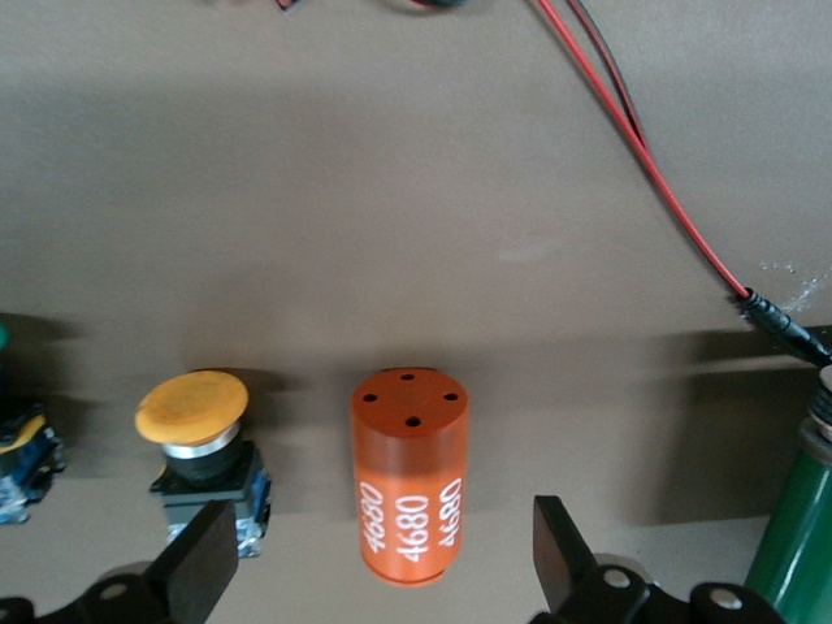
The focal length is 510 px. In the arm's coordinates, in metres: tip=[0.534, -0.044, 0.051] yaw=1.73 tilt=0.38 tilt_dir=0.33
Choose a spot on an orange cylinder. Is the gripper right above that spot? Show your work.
Orange cylinder: at (410, 479)
Going straight down, the gripper lands at: (388, 479)
Gap right in the image ≈ 0.007 m
Gap up in the image ≈ 0.001 m
Image right, in the arm's axes = (cos(yaw), sin(yaw)) = (cos(1.73), sin(1.73)) = (-0.159, 0.987)
Image up, in the arm's axes = (-sin(yaw), cos(yaw)) = (-0.987, -0.159)
Move = gap right · image right + gap up · image up = 0.007 · (-0.159, 0.987) + 0.001 · (-0.987, -0.159) = (-0.002, 0.007) m
Goal = tip + move = (0.534, -0.044) + (-0.002, 0.007) = (0.532, -0.037) m
Distance to move = √((-0.002)² + 0.007²) = 0.007 m
Lined up (within 0.02 m)? 0.007 < 0.02, so yes
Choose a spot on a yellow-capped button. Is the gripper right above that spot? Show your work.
Yellow-capped button: at (196, 429)
Going straight down, the gripper lands at: (388, 479)
Gap right in the image ≈ -0.067 m
Gap up in the image ≈ 0.015 m
Image right, in the arm's axes = (cos(yaw), sin(yaw)) = (cos(1.73), sin(1.73)) = (-0.159, 0.987)
Image up, in the arm's axes = (-sin(yaw), cos(yaw)) = (-0.987, -0.159)
Move = gap right · image right + gap up · image up = -0.067 · (-0.159, 0.987) + 0.015 · (-0.987, -0.159) = (-0.004, -0.069) m
Goal = tip + move = (0.534, -0.044) + (-0.004, -0.069) = (0.530, -0.113) m
Distance to move = √((-0.004)² + (-0.069)²) = 0.069 m
Lined up (within 0.02 m)? 0.069 ≥ 0.02, so no
